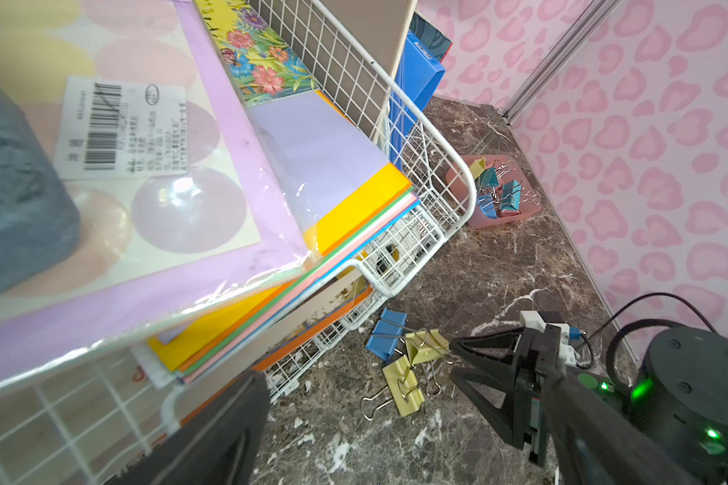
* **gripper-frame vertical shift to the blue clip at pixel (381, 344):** down 19.0 centimeters
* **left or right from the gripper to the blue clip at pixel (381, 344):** left
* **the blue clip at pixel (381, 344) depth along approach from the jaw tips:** 18.2 centimeters
